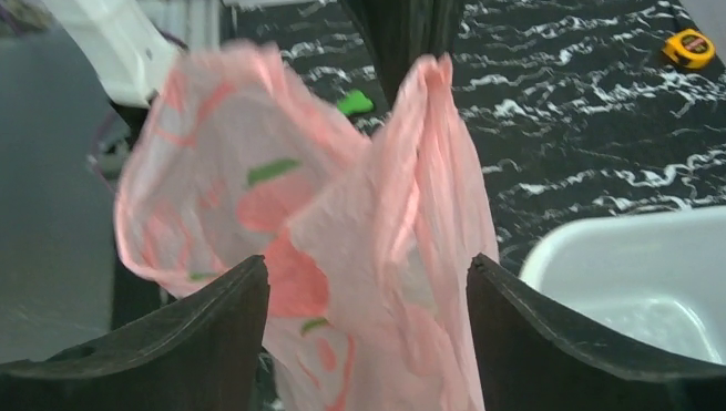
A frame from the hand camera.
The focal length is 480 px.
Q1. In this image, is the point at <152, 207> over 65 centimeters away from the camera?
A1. no

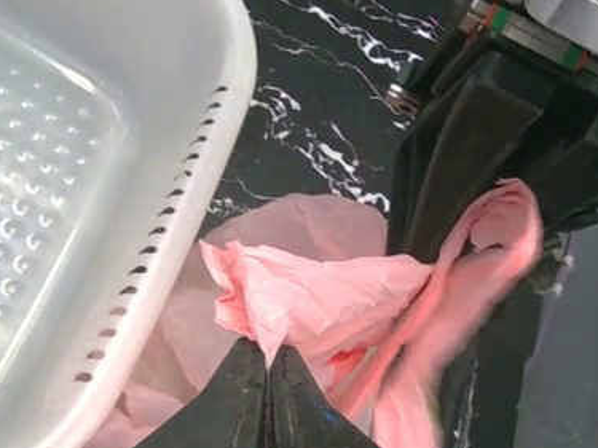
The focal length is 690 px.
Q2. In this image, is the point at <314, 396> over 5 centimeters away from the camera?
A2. yes

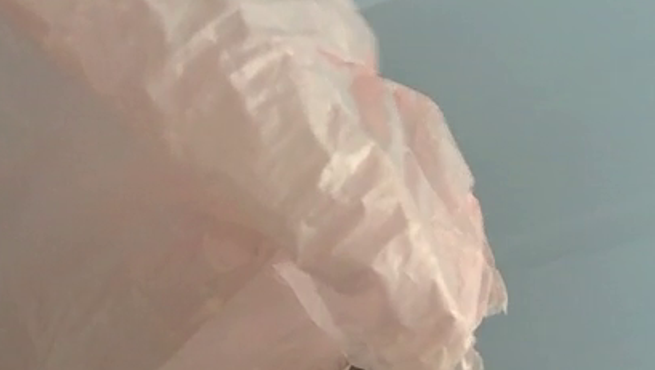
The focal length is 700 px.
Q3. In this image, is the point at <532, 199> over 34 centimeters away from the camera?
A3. yes

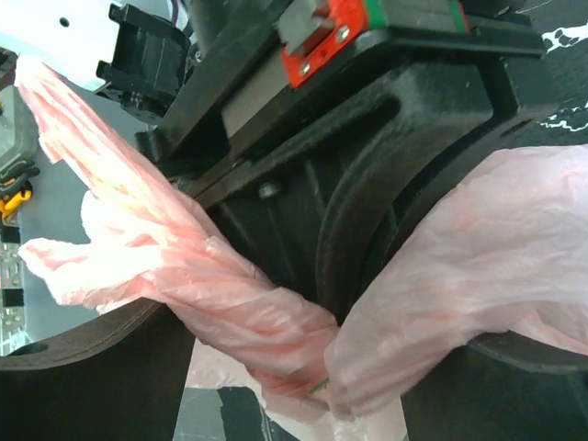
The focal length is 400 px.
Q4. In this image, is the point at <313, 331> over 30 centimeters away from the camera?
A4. no

